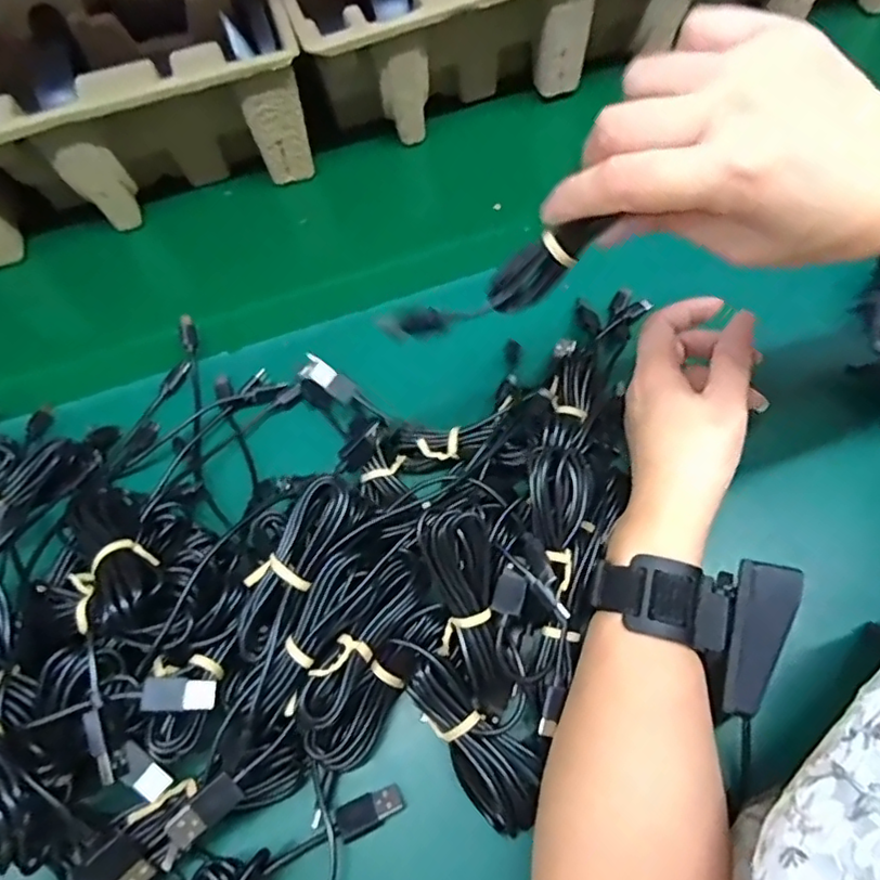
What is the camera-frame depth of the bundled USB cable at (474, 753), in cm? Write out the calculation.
Edges: (410, 650), (534, 816)
Actual size across the view ≈ 9.9 cm
Size in pixels = sqrt((534 - 410)^2 + (816 - 650)^2) = 207 px
Focal length ≈ 640 px
Distance = focal length * actual size / size in pixels = 640 * 9.9 / 207 = 30.6 cm
